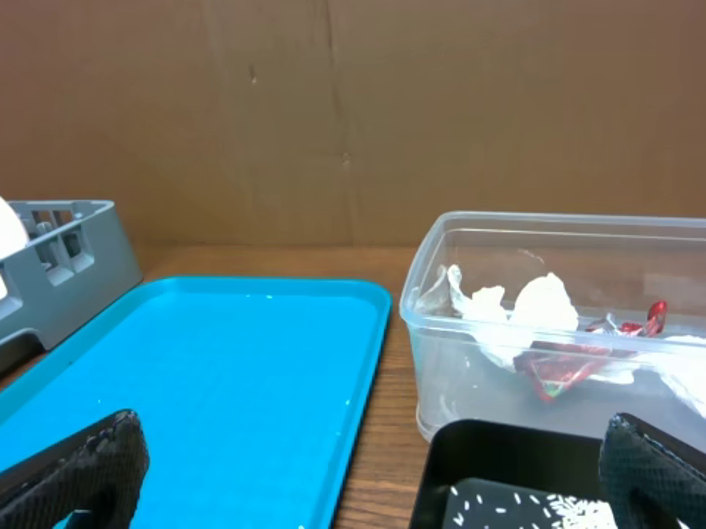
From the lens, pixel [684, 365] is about 240 mm away.
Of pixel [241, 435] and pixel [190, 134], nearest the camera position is pixel [241, 435].
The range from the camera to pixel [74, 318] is 514 mm.
